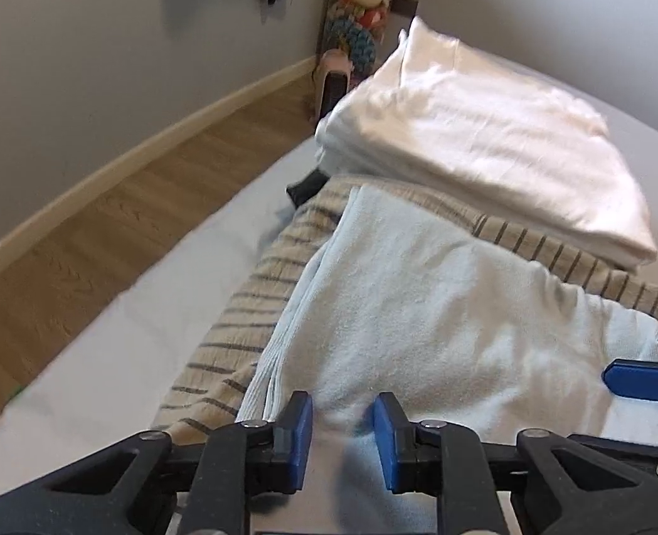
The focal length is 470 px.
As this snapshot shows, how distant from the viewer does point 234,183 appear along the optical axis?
129.7cm

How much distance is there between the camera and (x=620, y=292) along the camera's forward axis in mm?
227

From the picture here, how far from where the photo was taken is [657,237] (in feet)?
1.901

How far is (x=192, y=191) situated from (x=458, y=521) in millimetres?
1274

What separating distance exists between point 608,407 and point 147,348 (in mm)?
320

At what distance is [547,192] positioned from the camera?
0.308 metres

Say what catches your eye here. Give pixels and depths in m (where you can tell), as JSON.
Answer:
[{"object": "striped beige garment", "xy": [242, 307]}, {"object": "pale blue garment", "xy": [442, 314]}, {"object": "bed", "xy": [167, 327], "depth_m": 0.364}]

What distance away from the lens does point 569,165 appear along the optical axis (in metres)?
0.323

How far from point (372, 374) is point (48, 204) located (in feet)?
3.856

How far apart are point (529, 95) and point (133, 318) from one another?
43.9cm

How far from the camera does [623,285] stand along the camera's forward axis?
0.228 metres

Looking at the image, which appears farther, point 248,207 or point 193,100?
point 193,100

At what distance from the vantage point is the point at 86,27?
895 mm

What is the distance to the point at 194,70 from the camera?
1326 mm

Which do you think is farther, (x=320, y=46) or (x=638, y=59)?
(x=320, y=46)

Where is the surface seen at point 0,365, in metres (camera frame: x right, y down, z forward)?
(-0.684, 0.190, 0.784)

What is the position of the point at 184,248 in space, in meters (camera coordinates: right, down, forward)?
(-0.137, -0.019, 0.429)

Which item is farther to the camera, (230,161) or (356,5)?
(356,5)
